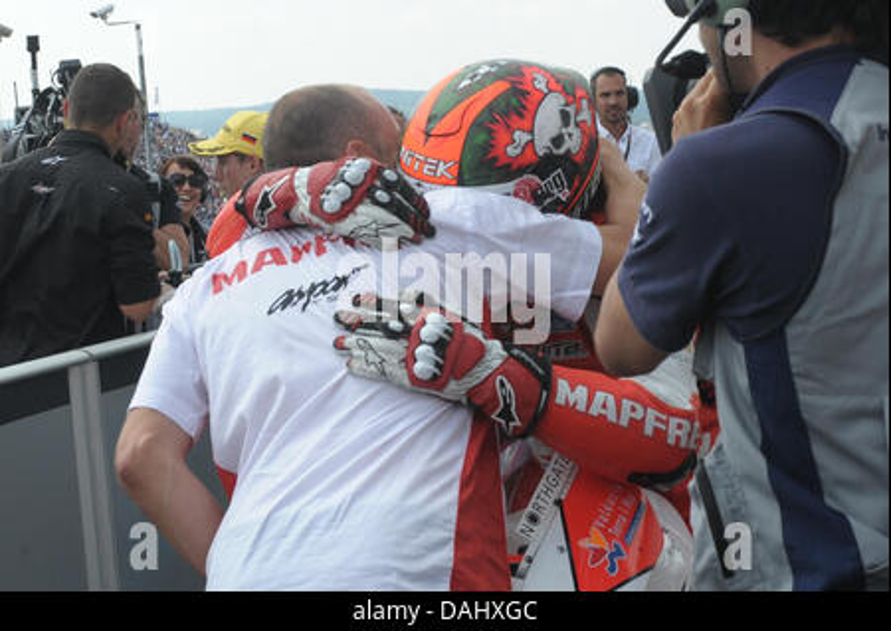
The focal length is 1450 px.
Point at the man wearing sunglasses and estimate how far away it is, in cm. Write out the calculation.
Position in the image: (189, 200)
Endpoints: (181, 157), (200, 262)
Apparent size = √((200 - 181)² + (262 - 157)²) = 107 px
Actual size ≈ 36.5 cm
Distance from the camera = focal length · actual size / apparent size = 1450 · 36.5 / 107 = 494.6 cm
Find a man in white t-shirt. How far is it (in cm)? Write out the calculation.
Position in the image: (331, 422)
Endpoints: (173, 540), (632, 212)
Apparent size = √((632 - 173)² + (540 - 212)²) = 564 px
Actual size ≈ 67.5 cm
Distance from the camera = focal length · actual size / apparent size = 1450 · 67.5 / 564 = 173.5 cm
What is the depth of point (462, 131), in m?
1.863
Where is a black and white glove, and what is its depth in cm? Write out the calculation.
Position in the image: (444, 360)
Endpoints: (337, 315), (547, 402)
Apparent size = √((547 - 337)² + (402 - 315)²) = 227 px
Actual size ≈ 26.9 cm
Distance from the camera = focal length · actual size / apparent size = 1450 · 26.9 / 227 = 171.8 cm
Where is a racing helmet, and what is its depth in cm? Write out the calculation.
Position in the image: (507, 135)
Endpoints: (408, 123), (598, 145)
Apparent size = √((598 - 408)² + (145 - 123)²) = 191 px
Actual size ≈ 24.9 cm
Distance from the camera = focal length · actual size / apparent size = 1450 · 24.9 / 191 = 189.0 cm
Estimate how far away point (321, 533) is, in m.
1.649
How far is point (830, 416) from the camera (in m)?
1.444
